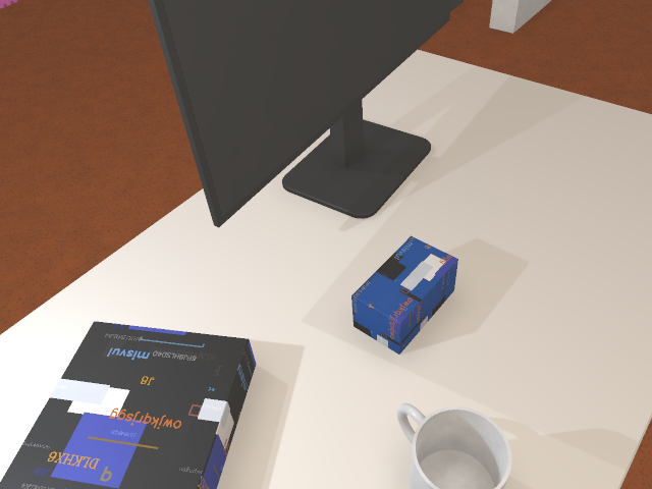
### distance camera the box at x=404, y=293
around 25.7 inches

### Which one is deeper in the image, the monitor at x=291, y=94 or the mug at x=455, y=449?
the monitor

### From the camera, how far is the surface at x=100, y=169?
around 79.6 inches

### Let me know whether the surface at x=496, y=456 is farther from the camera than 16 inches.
yes

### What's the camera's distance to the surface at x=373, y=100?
around 42.0 inches

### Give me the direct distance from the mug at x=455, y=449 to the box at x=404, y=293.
around 6.9 inches

